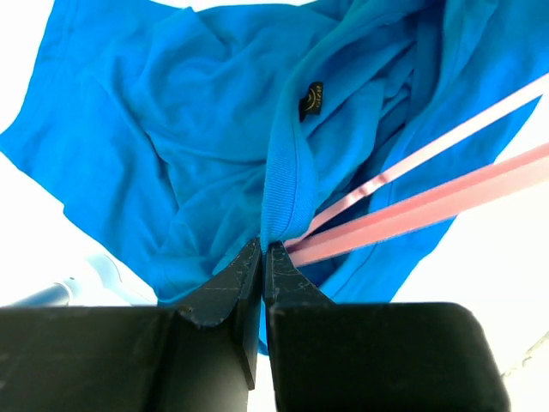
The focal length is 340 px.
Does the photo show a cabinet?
no
Locate the t-shirt and estimate the distance from the camera (meters).
column 283, row 172, 0.132 m
